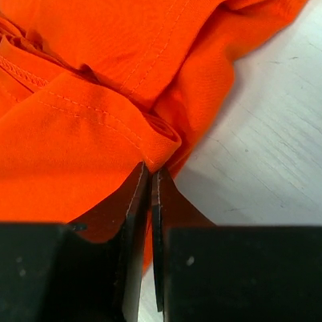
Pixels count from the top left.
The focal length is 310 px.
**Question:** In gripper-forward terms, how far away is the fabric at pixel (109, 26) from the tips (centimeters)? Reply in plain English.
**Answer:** The forward offset of the fabric at pixel (109, 26) from the gripper's fingertips along the gripper's pointing direction is 4.7 cm.

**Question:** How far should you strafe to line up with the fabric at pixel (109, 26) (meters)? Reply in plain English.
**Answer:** Lining my fingers up with the fabric at pixel (109, 26) takes a sideways move of 0.020 m to the left.

